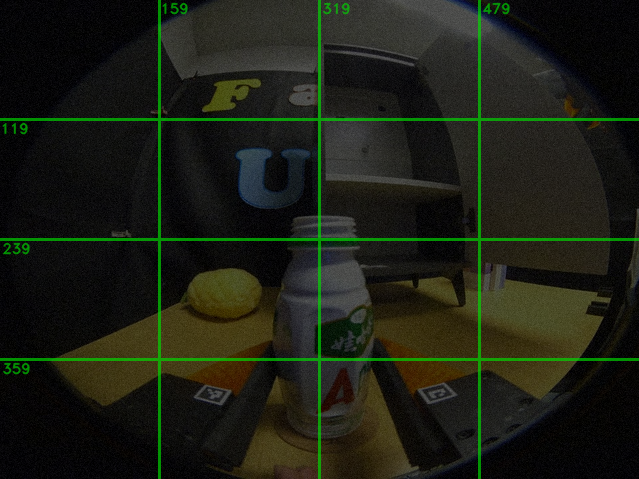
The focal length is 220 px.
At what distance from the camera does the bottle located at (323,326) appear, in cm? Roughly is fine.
9 cm
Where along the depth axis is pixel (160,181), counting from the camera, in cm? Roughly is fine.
71 cm
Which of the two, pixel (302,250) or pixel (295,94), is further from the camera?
pixel (295,94)
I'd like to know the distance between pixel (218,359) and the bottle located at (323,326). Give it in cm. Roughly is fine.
28 cm
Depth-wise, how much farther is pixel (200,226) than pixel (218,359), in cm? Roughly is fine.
51 cm
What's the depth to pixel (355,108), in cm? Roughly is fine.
70 cm
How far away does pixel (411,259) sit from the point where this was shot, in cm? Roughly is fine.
50 cm
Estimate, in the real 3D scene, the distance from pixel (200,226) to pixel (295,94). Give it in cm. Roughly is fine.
87 cm
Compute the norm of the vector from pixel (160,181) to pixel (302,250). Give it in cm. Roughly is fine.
97 cm
